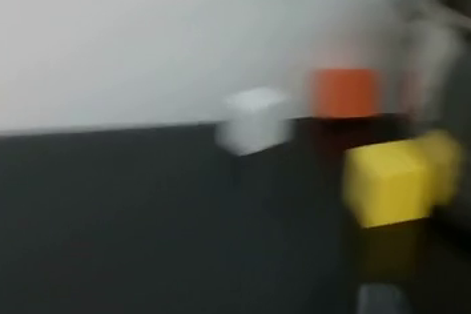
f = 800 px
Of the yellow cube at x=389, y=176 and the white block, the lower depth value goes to the yellow cube.
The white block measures five centimetres across.
